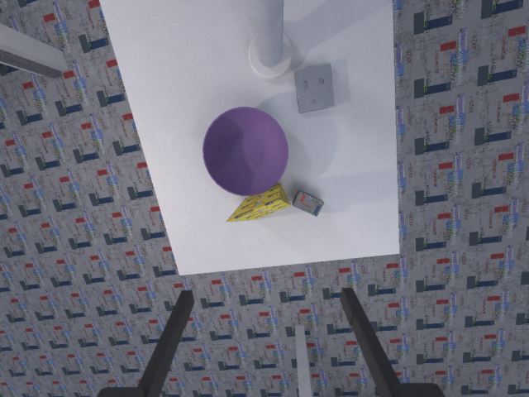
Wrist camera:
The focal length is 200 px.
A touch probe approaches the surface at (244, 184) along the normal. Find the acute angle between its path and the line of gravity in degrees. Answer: About 45 deg.
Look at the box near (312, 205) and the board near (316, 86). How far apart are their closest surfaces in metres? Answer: About 0.17 m.
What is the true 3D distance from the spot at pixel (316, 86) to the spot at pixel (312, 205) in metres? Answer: About 0.25 m.
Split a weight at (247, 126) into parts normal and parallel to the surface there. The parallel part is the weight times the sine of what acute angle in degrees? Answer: About 36 deg.
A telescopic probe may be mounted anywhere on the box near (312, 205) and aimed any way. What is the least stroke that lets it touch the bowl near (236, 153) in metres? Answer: About 0.06 m.
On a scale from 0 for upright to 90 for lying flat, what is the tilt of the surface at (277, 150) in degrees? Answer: About 47 deg.
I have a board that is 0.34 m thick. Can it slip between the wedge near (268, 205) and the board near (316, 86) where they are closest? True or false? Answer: False.
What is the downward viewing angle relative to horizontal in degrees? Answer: About 76 deg.
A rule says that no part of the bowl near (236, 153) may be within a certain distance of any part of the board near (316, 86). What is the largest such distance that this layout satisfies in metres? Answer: About 0.06 m.
